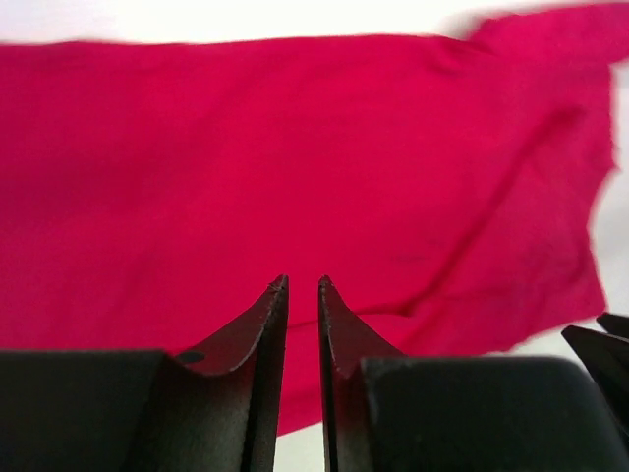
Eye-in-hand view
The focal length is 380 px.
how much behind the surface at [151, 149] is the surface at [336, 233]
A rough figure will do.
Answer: about 6 centimeters
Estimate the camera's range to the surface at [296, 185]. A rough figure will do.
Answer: about 30 centimeters
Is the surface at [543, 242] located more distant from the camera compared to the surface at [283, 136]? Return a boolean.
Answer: true
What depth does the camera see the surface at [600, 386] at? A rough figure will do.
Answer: about 28 centimeters
